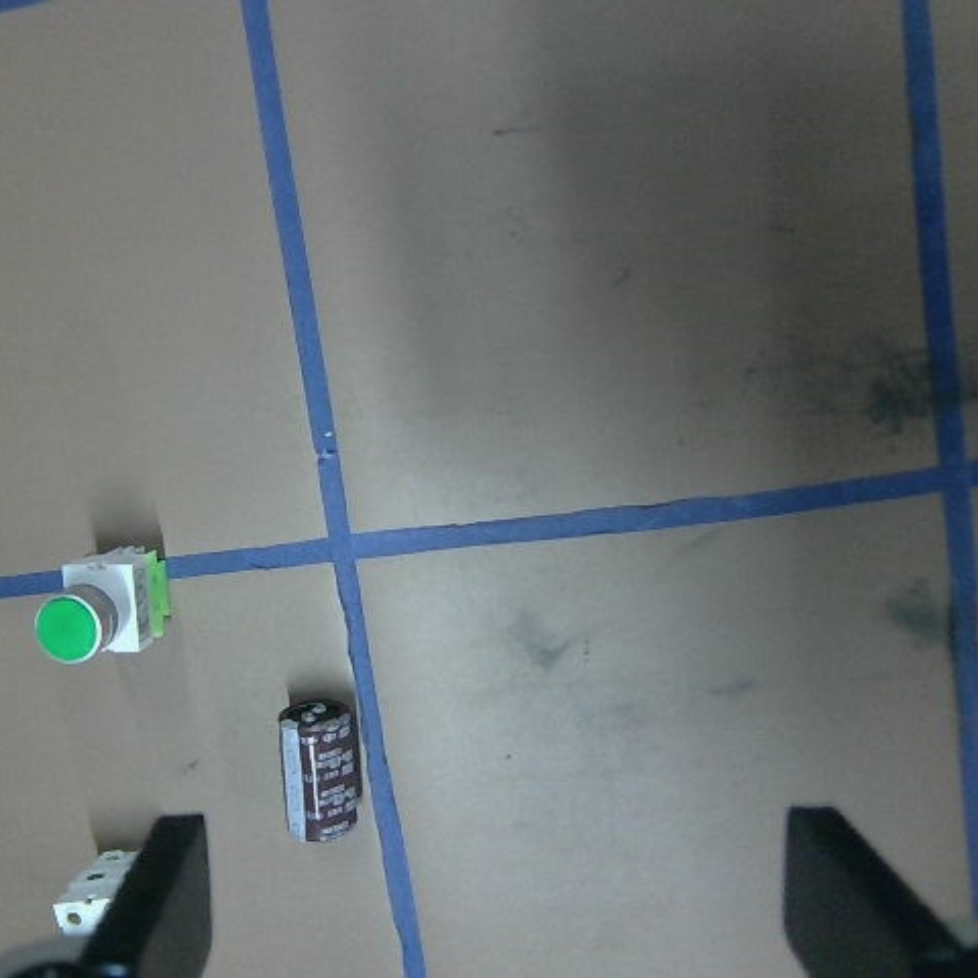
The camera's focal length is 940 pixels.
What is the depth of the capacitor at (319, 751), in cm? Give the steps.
Physical size ≈ 5.6 cm
Edges: (315, 702), (327, 840)
Size in pixels = √((327 - 315)² + (840 - 702)²) = 139 px
Depth = focal length × physical size / size in pixels = 940 × 5.6 / 139 = 37.9 cm
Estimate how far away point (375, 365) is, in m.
0.382
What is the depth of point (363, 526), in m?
0.394
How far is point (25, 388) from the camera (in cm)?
40.4
